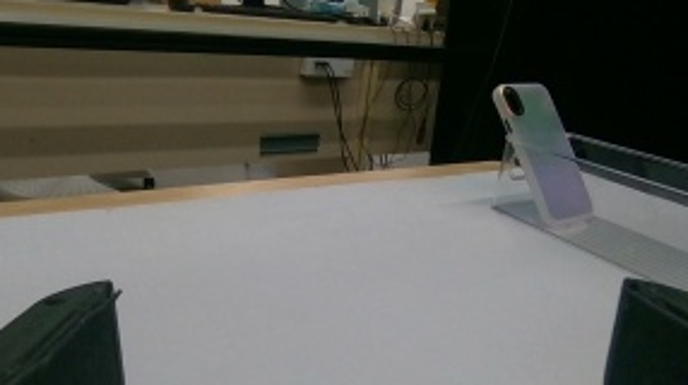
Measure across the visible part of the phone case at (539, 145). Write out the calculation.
Physical span ~ 14.4 cm
Opposite edges: (513, 84), (571, 219)
Apparent span = sqrt((571 - 513)**2 + (219 - 84)**2) = 147 px
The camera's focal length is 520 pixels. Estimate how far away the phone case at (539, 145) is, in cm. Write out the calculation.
Depth = focal length * physical span / apparent span = 520 * 14.4 / 147 = 50.9 cm
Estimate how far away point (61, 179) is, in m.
1.44
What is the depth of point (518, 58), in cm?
123.1
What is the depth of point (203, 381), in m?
0.26
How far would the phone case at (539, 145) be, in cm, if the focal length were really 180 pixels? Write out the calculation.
Depth = focal length * physical span / apparent span = 180 * 14.4 / 147 = 17.6 cm
